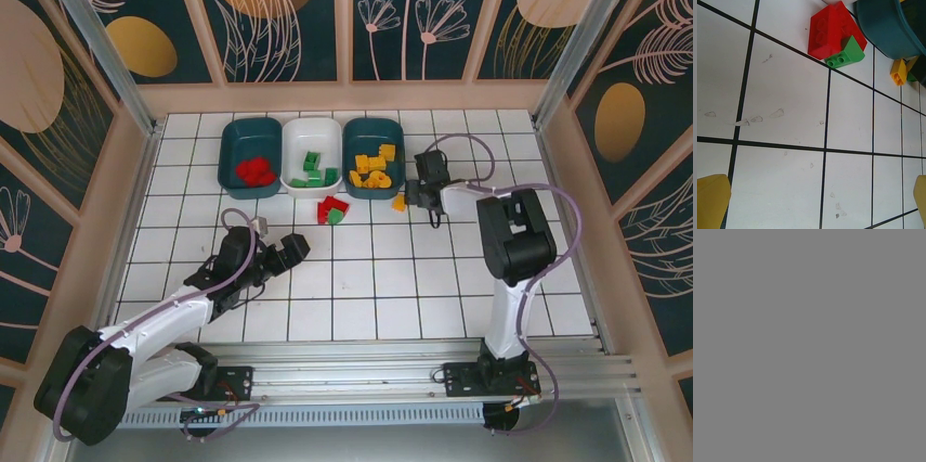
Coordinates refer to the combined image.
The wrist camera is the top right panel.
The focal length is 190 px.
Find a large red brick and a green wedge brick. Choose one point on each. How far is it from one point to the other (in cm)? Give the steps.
Large red brick: at (832, 30), depth ≈ 19.4 cm
Green wedge brick: at (846, 54), depth ≈ 20.8 cm
Difference in the image plane ≈ 2.6 cm
Depth difference = 20.8 - 19.4 = 1.4 cm
Distance = √(difference in the image plane² + depth difference²) = √(2.6² + 1.4²) = 3.0 cm
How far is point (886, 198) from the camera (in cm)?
29.4
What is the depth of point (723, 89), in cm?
14.6
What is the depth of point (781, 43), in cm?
18.8
